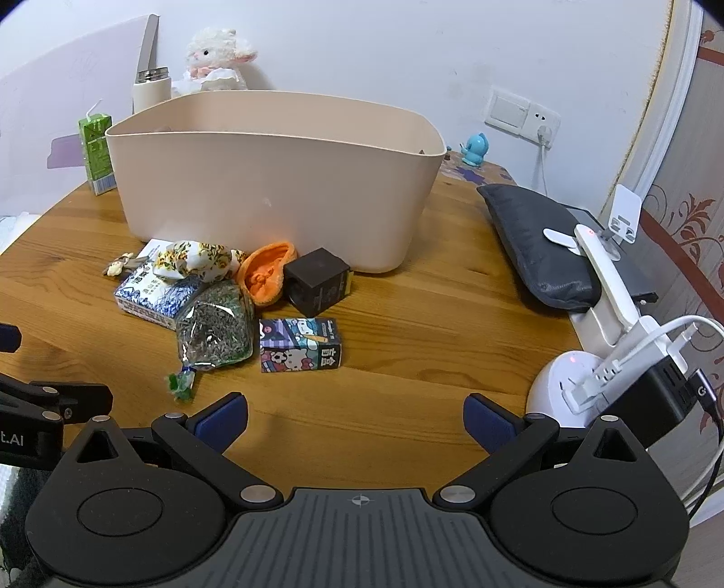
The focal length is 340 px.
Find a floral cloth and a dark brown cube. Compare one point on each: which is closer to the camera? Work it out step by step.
Floral cloth: at (195, 260), depth ≈ 18.9 cm
Dark brown cube: at (319, 283), depth ≈ 23.3 cm
Depths: 18.9 < 23.3
Answer: floral cloth
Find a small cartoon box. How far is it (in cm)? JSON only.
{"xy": [299, 346], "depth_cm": 20.3}
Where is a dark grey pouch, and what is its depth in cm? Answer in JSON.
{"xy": [539, 244], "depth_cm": 30.9}
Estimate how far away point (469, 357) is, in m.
0.251
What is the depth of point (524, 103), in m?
0.562
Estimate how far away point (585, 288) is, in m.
0.279
